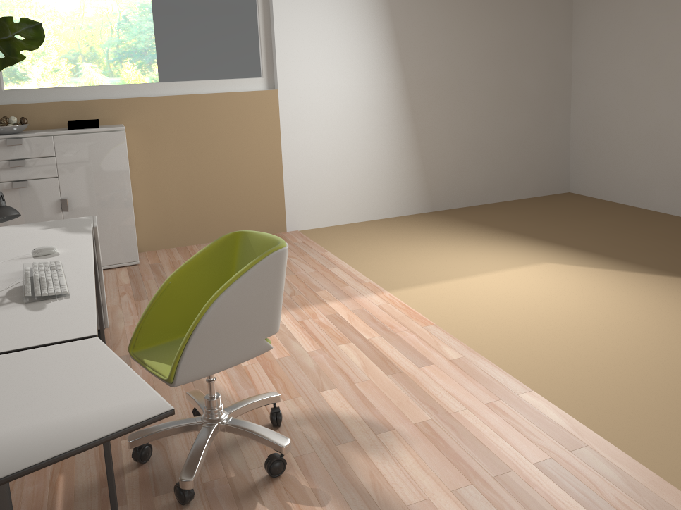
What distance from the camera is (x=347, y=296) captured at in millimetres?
4053

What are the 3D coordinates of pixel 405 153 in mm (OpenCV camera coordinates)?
(639, -988, 6007)

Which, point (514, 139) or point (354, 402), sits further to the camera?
point (514, 139)

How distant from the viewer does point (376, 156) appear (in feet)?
19.3

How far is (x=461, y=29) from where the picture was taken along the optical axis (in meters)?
5.89

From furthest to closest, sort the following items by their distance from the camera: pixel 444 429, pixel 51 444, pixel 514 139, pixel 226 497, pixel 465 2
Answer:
1. pixel 514 139
2. pixel 465 2
3. pixel 444 429
4. pixel 226 497
5. pixel 51 444

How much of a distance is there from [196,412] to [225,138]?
10.2 ft

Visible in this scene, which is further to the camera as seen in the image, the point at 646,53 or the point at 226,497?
the point at 646,53

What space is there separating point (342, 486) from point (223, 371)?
1067mm

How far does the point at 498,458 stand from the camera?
239 centimetres

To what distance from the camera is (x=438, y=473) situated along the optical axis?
2322 millimetres

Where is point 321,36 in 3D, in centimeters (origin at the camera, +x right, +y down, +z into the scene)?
(-17, -196, 539)

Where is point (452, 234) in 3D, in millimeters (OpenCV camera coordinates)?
(979, -184, 5425)

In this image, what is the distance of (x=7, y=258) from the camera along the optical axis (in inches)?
107

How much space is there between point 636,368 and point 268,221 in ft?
11.3

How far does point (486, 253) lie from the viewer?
4.84 m

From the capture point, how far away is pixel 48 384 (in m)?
1.58

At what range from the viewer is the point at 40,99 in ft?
15.6

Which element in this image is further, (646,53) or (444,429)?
(646,53)

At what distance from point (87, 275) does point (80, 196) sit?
8.14ft

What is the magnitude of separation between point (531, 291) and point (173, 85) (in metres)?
3.30

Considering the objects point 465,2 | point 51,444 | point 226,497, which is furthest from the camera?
point 465,2

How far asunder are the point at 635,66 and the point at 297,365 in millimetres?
4611
